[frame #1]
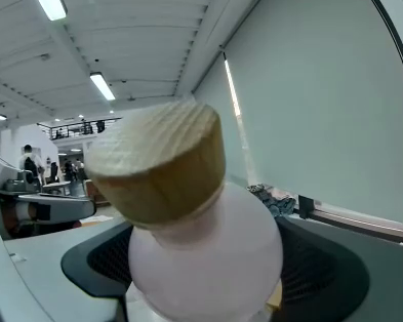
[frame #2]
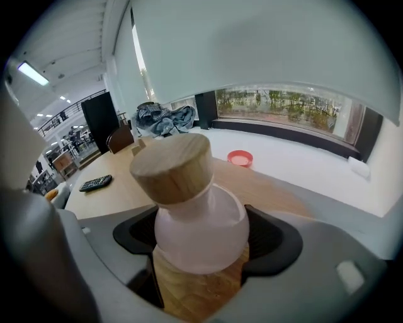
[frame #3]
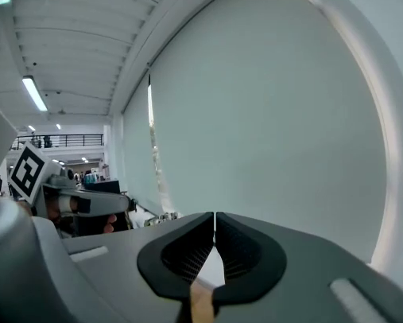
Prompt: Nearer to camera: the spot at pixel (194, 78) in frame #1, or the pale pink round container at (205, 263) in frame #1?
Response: the pale pink round container at (205, 263) in frame #1

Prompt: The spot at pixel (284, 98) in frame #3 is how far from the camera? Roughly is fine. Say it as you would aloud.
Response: forty centimetres

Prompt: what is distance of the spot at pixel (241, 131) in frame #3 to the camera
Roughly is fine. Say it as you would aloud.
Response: fifty-eight centimetres

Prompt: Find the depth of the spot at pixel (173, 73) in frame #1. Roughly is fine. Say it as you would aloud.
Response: three hundred fourteen centimetres

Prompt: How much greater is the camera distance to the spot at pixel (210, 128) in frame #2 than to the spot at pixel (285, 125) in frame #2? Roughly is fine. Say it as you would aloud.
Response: twenty-six centimetres

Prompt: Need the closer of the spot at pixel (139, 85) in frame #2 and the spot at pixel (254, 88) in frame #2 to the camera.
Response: the spot at pixel (254, 88) in frame #2

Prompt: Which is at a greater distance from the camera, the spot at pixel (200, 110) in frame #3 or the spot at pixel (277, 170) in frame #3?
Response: the spot at pixel (200, 110) in frame #3

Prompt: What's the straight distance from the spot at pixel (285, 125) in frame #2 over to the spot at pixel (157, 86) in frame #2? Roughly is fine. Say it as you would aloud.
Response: one hundred eight centimetres

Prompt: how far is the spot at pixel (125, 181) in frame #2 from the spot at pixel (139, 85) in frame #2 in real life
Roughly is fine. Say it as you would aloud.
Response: one hundred forty-eight centimetres

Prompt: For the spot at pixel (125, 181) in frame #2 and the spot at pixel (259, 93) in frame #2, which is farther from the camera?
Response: the spot at pixel (259, 93) in frame #2

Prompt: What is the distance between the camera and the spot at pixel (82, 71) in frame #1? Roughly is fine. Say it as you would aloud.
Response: one hundred ninety-nine centimetres

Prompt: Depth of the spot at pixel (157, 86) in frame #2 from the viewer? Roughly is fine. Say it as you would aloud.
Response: seventy-four centimetres

